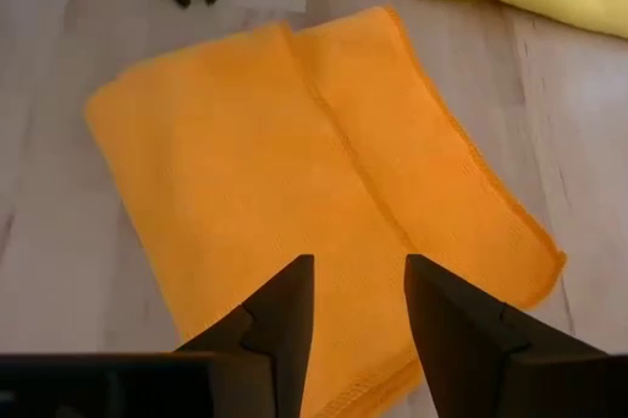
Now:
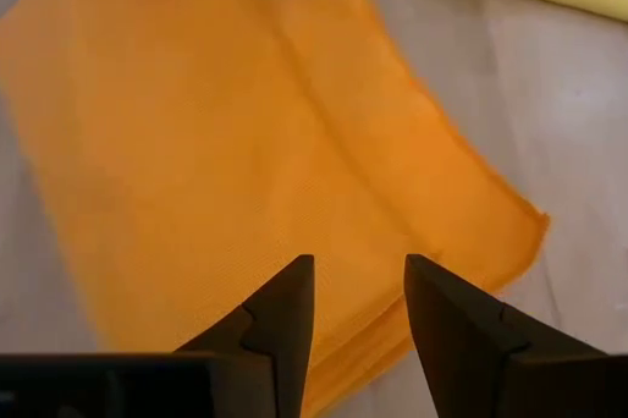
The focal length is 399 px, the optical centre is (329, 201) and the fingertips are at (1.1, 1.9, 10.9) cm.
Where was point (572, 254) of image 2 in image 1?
[588, 281]
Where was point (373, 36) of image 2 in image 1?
[413, 77]
